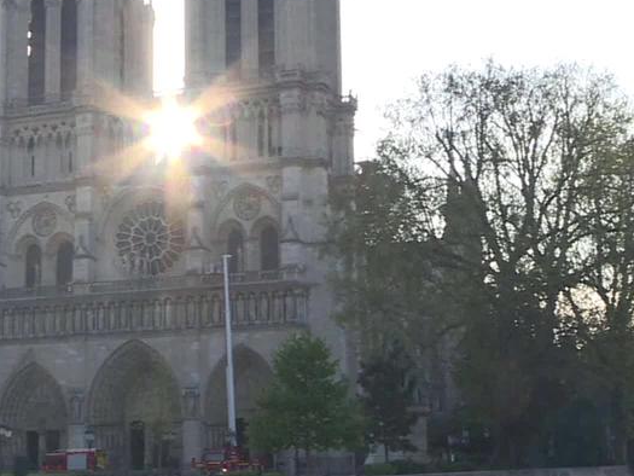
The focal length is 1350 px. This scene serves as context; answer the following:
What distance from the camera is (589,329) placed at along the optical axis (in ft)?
140

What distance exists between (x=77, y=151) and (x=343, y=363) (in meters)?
18.4

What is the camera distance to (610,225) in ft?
140

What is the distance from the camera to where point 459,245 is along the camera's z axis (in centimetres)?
4347

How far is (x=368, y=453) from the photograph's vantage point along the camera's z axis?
59.5 meters

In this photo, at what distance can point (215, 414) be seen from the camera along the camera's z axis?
6597 cm

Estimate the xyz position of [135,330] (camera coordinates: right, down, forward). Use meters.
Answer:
(-9.05, 4.61, 67.30)

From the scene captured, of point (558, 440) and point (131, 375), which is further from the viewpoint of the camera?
point (131, 375)

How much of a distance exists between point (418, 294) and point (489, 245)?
274 centimetres

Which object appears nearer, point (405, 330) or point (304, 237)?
point (405, 330)

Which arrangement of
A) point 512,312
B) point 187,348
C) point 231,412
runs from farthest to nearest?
point 187,348 > point 231,412 > point 512,312

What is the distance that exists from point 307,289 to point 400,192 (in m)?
20.6

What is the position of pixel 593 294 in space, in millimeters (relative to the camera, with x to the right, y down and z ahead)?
(9047, 1835, 44410)

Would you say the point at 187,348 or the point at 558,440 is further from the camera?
the point at 187,348

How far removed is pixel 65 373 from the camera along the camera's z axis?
68448mm

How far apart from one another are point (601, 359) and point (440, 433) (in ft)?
69.2

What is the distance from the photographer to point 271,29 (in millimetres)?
69205

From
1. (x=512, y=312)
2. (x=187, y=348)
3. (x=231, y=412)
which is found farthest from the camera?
(x=187, y=348)

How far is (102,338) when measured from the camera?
223 ft

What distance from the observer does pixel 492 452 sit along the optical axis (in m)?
54.8

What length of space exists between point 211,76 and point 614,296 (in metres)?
31.6

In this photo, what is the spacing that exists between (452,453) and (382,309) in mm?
18297

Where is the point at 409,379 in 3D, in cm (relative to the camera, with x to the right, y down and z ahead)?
(390, 595, 5682)
